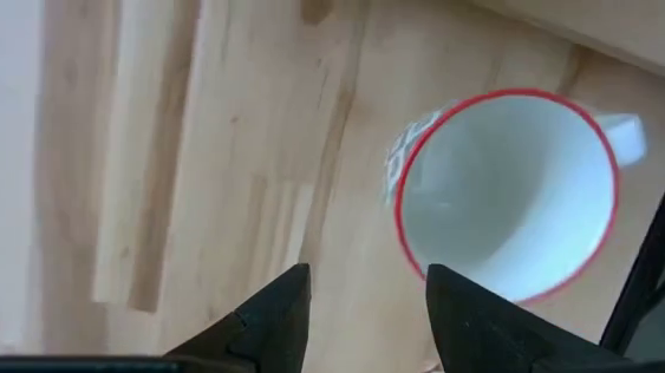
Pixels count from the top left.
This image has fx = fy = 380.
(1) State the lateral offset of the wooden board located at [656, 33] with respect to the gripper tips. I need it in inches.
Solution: right 5.7 in
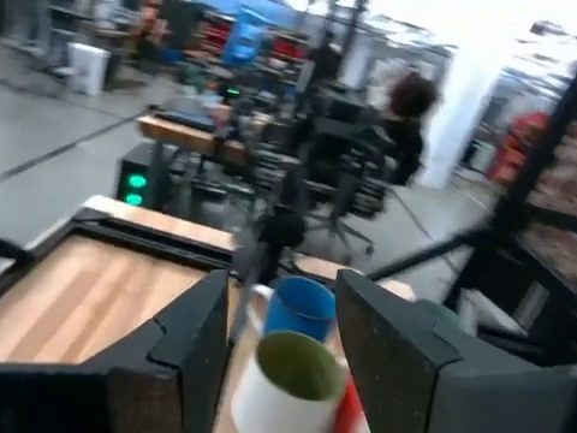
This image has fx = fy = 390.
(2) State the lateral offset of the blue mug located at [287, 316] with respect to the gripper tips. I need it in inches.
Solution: right 1.2 in
